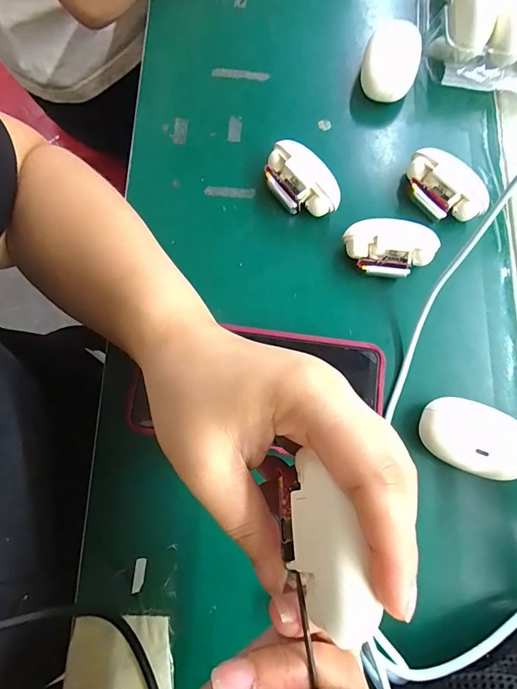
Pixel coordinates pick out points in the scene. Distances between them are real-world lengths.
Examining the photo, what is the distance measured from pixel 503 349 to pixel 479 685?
20.1 cm

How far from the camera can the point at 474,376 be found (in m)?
0.272

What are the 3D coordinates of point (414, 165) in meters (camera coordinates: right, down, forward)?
(0.118, -0.135, 0.289)

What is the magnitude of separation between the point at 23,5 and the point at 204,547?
1.807 feet

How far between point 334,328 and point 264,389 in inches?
6.13

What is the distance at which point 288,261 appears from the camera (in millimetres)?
295

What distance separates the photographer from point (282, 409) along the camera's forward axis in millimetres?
136

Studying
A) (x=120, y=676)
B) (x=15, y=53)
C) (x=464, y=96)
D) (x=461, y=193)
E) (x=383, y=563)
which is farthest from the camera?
(x=15, y=53)

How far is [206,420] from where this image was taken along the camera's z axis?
0.471ft

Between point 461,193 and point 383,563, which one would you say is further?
point 461,193

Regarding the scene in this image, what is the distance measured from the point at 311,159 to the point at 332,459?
0.757 ft

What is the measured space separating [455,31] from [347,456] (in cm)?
34.8

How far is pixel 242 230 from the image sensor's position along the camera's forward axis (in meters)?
0.296

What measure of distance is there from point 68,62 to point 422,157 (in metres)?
0.434

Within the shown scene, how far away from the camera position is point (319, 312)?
0.284 meters

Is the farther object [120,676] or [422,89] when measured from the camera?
[422,89]

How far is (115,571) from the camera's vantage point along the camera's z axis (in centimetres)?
24.4

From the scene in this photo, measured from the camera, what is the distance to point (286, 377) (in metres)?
0.138

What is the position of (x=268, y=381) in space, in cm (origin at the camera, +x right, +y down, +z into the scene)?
(0.4, 1.4, 13.9)

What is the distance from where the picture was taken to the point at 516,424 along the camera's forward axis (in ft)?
0.800

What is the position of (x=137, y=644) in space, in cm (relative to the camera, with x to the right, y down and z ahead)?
(-7.3, 18.3, 23.3)

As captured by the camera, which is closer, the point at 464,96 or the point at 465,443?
the point at 465,443

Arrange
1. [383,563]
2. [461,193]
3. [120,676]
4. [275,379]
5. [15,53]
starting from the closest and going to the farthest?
[383,563], [275,379], [120,676], [461,193], [15,53]
